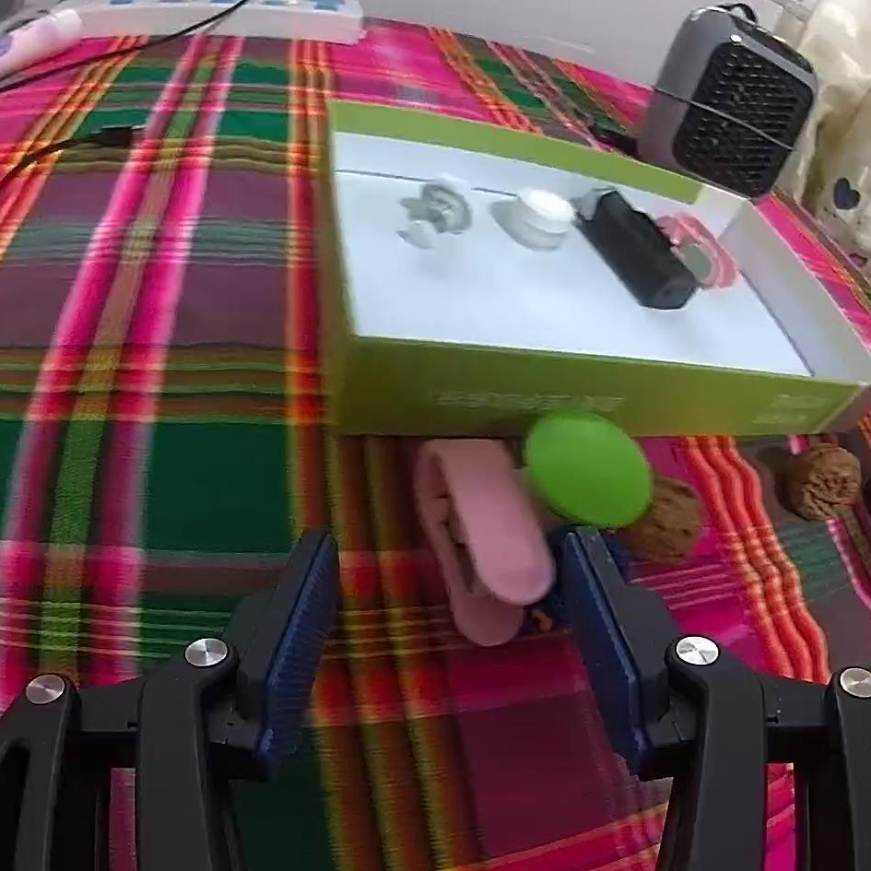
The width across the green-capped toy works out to 0.034m.
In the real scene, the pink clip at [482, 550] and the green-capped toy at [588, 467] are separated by 0.033m, point to point.
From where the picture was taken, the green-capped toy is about 0.129m away.
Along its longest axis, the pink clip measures 0.047m.
